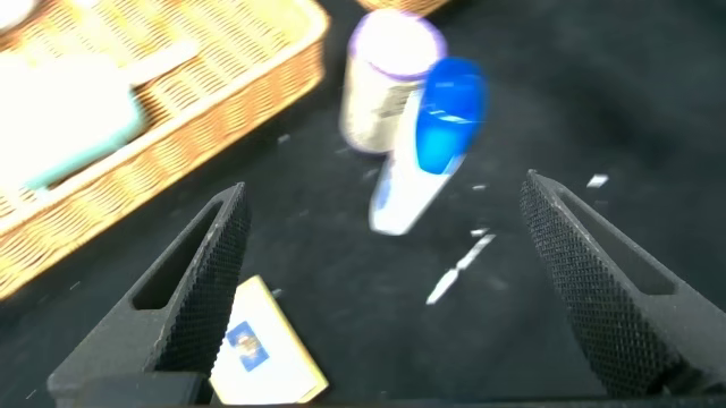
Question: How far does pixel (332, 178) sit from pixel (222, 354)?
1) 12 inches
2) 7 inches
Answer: 2

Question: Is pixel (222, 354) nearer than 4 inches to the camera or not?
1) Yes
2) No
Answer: 2

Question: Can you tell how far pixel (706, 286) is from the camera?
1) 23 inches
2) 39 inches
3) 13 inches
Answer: 3

